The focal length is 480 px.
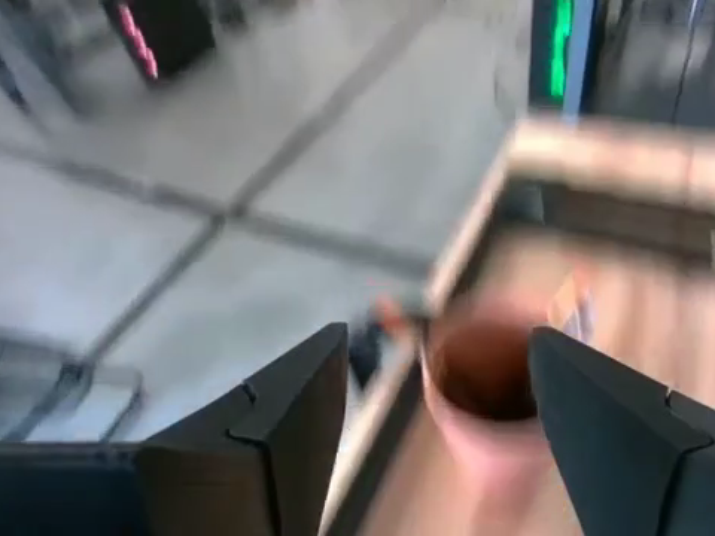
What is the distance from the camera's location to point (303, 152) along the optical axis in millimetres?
2174

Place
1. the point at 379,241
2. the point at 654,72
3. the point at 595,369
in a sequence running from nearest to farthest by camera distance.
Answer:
the point at 595,369, the point at 379,241, the point at 654,72

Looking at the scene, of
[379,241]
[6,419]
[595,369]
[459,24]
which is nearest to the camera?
[595,369]

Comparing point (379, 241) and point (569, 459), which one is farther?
point (379, 241)

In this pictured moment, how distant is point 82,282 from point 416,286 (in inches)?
49.47

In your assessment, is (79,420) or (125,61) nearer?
(79,420)

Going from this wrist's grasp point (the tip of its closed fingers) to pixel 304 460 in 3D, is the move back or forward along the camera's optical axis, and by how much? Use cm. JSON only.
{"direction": "back", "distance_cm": 3.4}

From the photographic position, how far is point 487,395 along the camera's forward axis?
0.270 meters

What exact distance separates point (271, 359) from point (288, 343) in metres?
0.068

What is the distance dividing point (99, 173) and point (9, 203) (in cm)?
41.0

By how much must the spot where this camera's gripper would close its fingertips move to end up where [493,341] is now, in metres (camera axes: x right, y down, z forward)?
(0.057, 0.022, 0.158)

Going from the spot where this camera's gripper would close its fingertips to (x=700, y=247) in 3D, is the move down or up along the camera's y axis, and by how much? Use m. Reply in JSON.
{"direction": "up", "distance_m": 0.037}

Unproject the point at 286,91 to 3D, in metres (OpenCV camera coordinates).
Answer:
(-0.369, -0.936, 2.602)

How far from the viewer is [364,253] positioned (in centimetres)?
167.1

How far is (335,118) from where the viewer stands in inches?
91.21

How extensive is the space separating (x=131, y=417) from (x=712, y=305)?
1.452m

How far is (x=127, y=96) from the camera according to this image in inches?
115.63

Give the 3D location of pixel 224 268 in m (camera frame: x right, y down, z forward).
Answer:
(-0.470, 0.003, 1.764)

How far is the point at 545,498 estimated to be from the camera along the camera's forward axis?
307 millimetres

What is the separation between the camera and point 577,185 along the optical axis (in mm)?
466

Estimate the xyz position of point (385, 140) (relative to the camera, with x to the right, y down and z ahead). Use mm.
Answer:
(124, -555, 2108)

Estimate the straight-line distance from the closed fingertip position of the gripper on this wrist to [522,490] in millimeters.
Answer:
259

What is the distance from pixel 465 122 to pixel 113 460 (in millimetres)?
2196

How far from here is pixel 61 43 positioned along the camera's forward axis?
281.6 centimetres

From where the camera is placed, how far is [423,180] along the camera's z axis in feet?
6.129

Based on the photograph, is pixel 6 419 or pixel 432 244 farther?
pixel 432 244

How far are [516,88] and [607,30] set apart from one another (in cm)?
43.5
